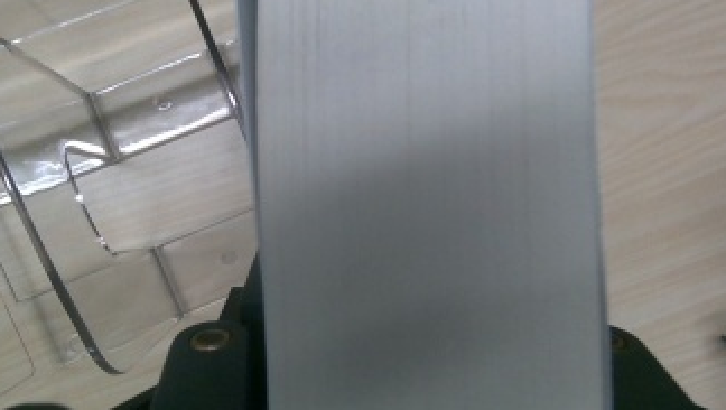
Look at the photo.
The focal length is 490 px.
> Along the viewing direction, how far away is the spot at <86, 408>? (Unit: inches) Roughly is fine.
11
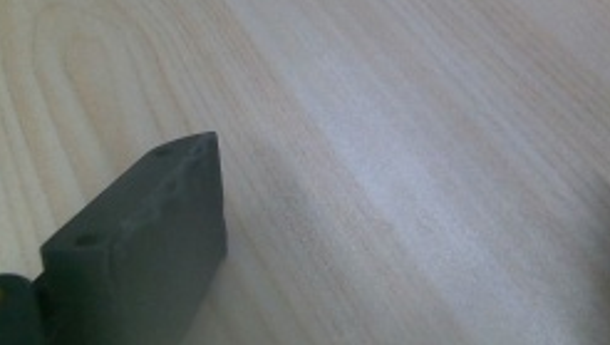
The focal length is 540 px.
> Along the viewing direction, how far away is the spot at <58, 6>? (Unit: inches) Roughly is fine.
5
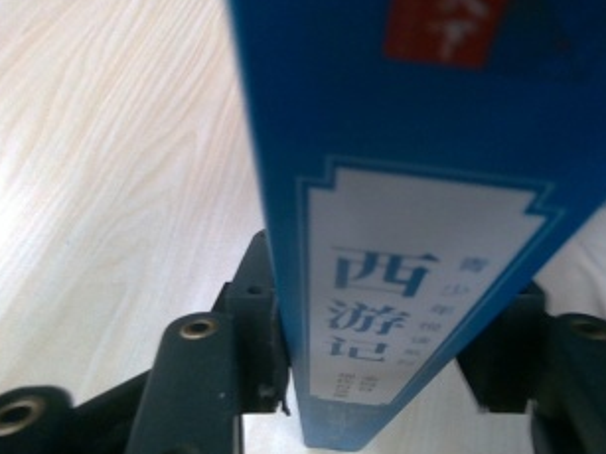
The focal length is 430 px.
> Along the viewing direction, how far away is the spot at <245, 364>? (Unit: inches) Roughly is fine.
3
